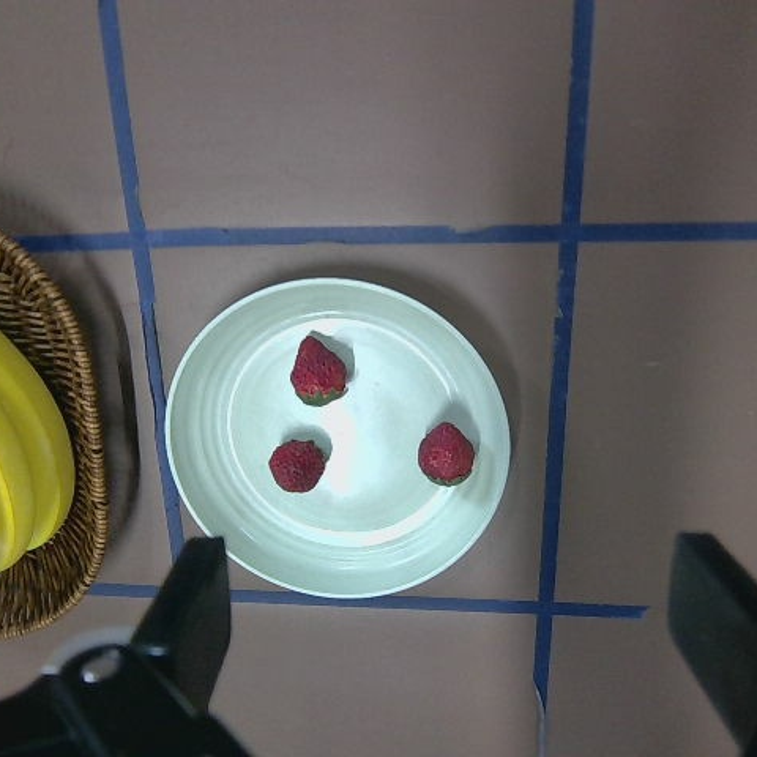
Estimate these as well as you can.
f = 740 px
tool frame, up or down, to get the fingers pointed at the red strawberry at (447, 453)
down
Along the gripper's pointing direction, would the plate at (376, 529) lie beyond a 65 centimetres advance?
No
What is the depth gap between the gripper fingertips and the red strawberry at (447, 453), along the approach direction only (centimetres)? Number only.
24.0
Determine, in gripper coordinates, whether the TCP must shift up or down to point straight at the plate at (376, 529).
down
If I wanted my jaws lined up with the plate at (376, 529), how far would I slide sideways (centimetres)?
left by 2.8
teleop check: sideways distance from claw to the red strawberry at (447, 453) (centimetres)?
right by 1.2
